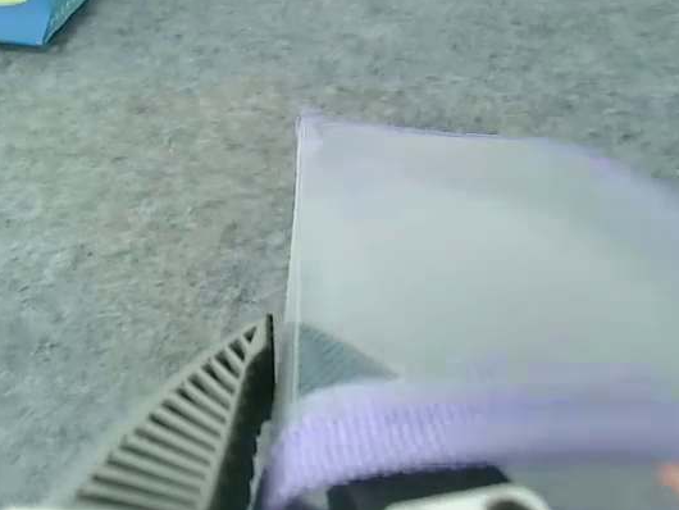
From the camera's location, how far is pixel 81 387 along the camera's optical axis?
8.71 inches

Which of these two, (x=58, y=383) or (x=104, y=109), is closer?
(x=58, y=383)

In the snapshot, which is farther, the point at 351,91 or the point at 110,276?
the point at 351,91

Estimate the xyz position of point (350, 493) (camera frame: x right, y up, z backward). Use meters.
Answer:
(0.001, -0.033, -0.082)

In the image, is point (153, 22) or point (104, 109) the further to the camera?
point (153, 22)

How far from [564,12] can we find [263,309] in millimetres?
260

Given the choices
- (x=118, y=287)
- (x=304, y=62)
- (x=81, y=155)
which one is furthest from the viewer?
(x=304, y=62)

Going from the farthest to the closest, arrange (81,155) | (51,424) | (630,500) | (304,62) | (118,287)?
1. (304,62)
2. (81,155)
3. (118,287)
4. (51,424)
5. (630,500)

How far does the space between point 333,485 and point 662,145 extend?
0.876 ft

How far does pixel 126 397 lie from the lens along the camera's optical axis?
0.715 feet

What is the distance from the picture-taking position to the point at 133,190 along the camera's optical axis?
27.7 centimetres

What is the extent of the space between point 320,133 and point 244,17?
11.6 centimetres

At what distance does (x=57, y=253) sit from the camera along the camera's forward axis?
0.256 metres

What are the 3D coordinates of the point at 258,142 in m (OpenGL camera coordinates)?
(-0.042, 0.057, -0.293)

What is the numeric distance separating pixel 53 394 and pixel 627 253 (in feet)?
0.750

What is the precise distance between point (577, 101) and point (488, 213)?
0.111 m

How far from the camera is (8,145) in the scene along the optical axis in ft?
0.976

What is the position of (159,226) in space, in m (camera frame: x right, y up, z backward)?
(-0.083, 0.013, -0.264)

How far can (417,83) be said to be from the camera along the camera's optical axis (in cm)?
31.5

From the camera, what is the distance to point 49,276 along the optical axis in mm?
250

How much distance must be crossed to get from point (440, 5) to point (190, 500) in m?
0.344

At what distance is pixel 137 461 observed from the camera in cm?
8.6

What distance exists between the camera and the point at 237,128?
0.299m
